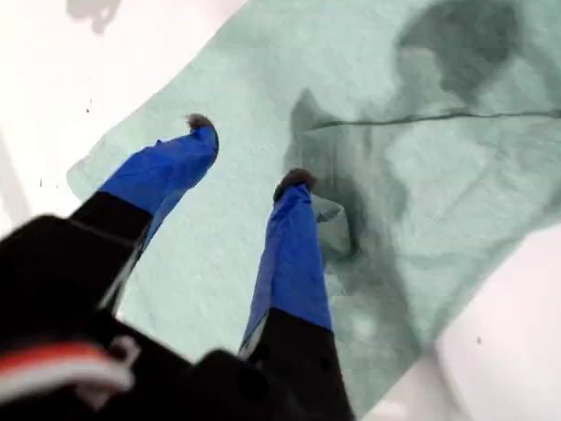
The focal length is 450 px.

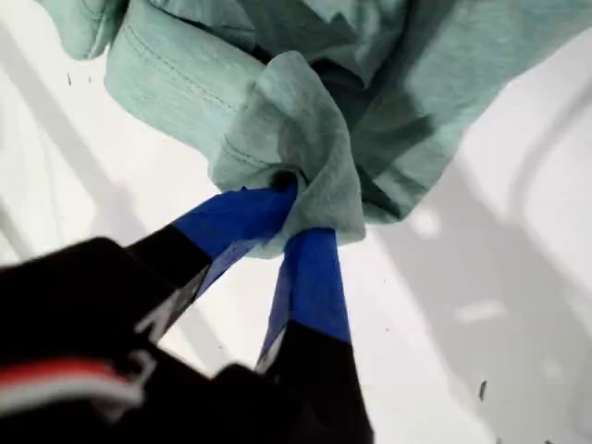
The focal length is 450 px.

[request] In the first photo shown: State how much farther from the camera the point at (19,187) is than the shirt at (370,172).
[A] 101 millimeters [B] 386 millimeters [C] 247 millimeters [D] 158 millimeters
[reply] [D]
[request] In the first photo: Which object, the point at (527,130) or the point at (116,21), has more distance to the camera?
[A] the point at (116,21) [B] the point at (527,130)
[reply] [A]
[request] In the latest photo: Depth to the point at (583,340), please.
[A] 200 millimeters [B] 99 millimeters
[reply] [A]
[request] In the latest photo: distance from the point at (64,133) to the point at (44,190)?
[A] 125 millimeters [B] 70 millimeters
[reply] [B]
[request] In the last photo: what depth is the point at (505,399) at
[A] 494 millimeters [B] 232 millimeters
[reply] [B]
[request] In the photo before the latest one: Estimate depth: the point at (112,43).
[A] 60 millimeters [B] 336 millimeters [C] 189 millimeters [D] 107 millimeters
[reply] [B]
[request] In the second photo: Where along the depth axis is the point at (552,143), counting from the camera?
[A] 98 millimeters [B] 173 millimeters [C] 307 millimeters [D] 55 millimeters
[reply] [B]
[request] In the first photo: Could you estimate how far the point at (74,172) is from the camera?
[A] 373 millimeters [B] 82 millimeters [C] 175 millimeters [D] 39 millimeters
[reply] [A]
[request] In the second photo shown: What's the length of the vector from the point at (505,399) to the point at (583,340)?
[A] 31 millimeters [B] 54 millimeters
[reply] [B]
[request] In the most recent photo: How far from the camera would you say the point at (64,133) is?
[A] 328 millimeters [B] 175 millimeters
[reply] [A]
